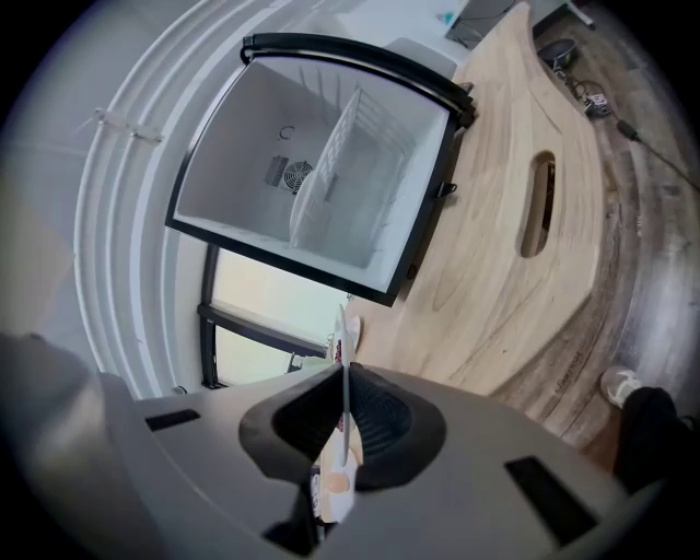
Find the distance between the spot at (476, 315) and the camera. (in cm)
approximately 14.0cm
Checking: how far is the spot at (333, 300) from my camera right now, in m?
approximately 1.179m
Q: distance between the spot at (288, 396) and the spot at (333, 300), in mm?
approximately 1123mm
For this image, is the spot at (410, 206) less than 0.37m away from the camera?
yes
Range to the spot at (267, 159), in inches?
approximately 14.8in
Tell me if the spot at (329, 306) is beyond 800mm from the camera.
yes
